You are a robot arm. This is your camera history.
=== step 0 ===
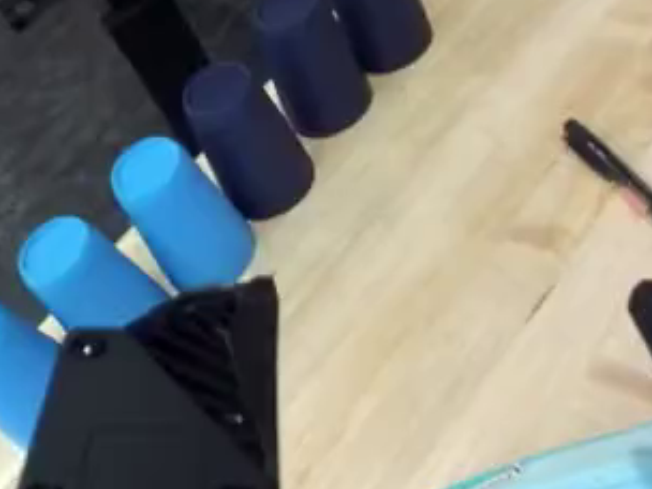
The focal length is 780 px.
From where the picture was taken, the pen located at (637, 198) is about 49.7 cm away.
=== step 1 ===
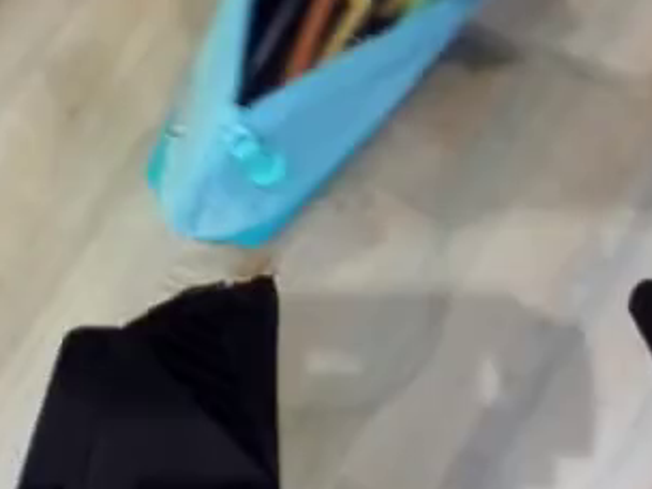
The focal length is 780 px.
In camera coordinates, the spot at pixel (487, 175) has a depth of 43.5 cm.
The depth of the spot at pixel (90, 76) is 44.7 cm.
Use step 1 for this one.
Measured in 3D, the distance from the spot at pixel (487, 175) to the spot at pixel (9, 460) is 30.3 cm.
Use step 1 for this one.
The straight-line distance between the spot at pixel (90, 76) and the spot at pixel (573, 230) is 28.5 cm.
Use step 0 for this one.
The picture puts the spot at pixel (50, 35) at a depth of 262.2 cm.
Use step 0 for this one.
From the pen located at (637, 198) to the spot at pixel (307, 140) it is 25.1 cm.
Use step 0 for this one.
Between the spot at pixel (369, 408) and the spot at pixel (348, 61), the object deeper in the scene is the spot at pixel (348, 61).
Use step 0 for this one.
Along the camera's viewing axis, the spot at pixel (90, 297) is 49.3 cm out.
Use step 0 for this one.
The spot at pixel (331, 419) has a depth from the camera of 47.7 cm.
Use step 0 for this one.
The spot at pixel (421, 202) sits 55.3 cm from the camera.
